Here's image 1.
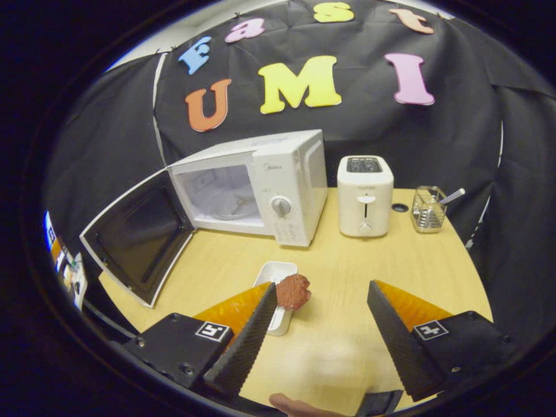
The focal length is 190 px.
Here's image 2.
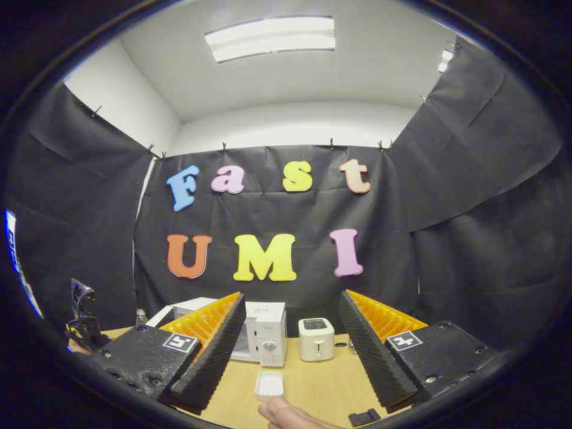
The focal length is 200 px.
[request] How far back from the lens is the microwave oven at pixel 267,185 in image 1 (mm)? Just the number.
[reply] 363
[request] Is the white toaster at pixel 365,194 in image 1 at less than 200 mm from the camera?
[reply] no
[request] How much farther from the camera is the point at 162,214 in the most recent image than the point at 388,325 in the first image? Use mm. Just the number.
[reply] 1015
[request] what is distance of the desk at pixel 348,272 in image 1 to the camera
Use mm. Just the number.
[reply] 331
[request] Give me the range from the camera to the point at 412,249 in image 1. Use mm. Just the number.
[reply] 332
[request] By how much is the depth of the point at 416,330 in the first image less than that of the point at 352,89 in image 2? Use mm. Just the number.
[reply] 1888
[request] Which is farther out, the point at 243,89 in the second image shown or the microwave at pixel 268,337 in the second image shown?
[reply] point at 243,89 in the second image shown
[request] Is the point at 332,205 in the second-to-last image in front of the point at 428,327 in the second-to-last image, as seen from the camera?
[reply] no
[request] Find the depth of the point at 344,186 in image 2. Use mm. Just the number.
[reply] 1199
